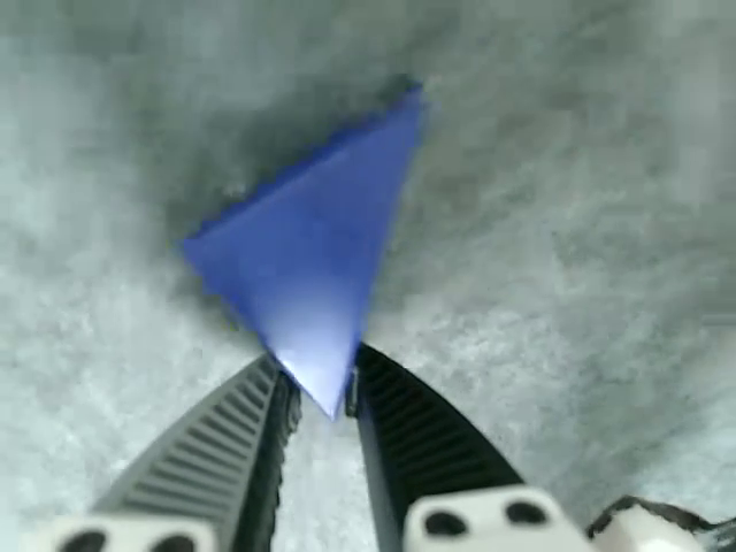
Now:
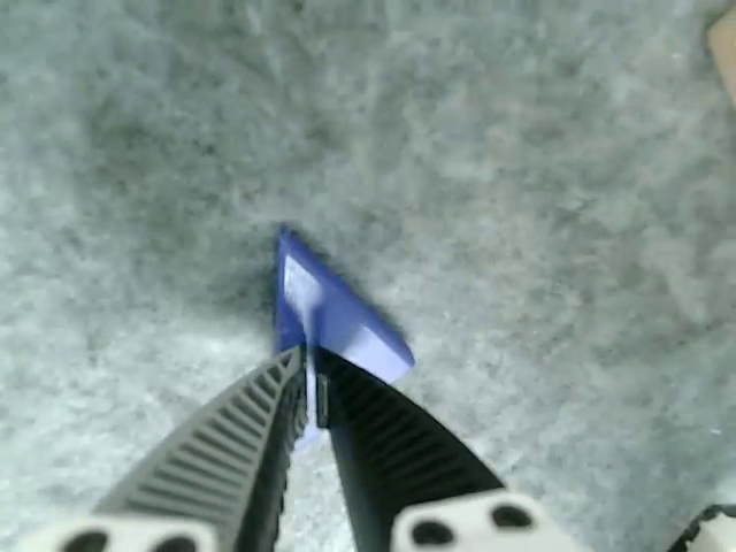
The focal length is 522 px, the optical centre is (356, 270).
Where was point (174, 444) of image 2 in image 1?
on the gripper
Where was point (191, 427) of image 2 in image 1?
on the gripper
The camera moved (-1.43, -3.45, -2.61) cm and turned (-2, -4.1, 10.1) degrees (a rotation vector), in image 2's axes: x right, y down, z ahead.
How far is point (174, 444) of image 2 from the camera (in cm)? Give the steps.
Match in image 1: it moves with the camera, so can't triangulate
Depth by eye ~ 8.9 cm
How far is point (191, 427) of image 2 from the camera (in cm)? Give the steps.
Match in image 1: it moves with the camera, so can't triangulate
Depth by eye ~ 9.3 cm
